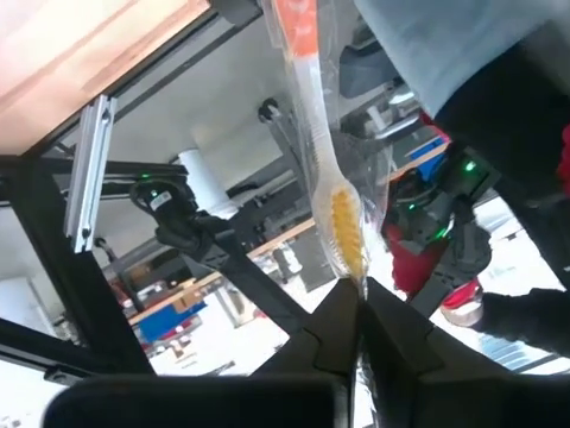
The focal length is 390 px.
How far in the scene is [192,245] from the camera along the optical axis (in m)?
0.591

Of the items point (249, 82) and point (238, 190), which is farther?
point (238, 190)

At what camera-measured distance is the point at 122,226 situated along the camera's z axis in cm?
351.1

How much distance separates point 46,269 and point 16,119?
13.5cm

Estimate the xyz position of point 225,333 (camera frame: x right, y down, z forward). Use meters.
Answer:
(-0.724, 1.461, 4.778)

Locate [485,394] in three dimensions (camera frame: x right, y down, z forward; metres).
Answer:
(0.021, 0.019, 0.038)

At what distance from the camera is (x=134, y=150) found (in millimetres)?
2593

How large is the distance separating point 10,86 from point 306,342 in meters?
0.330

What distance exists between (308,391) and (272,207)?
369.7cm

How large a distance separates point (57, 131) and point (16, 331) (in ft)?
0.602

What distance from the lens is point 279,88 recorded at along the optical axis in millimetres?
2810

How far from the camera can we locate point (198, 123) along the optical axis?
2703 mm

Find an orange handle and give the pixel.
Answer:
[315, 143]

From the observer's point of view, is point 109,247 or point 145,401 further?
point 109,247

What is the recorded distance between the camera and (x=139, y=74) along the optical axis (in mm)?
363

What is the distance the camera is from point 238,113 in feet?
9.424

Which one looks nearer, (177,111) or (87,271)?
(87,271)

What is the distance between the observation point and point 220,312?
4774 mm
